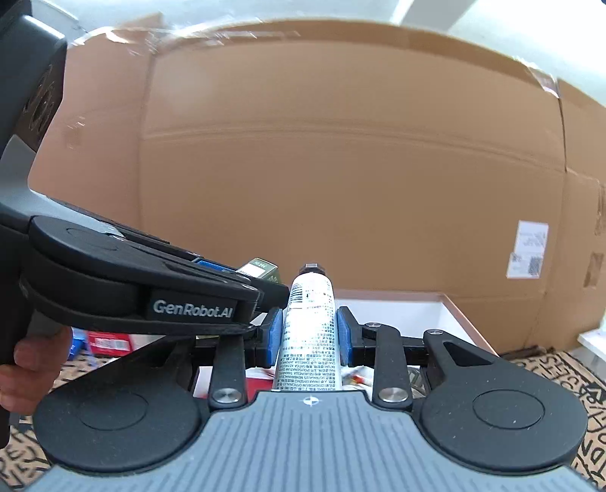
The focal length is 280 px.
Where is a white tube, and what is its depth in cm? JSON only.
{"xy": [308, 357], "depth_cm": 10.5}
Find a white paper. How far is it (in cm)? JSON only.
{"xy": [527, 257], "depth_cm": 35.3}
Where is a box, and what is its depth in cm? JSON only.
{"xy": [394, 158], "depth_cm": 33.1}
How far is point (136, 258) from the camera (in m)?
0.063
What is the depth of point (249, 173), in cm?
34.5
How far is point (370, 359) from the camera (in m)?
0.094
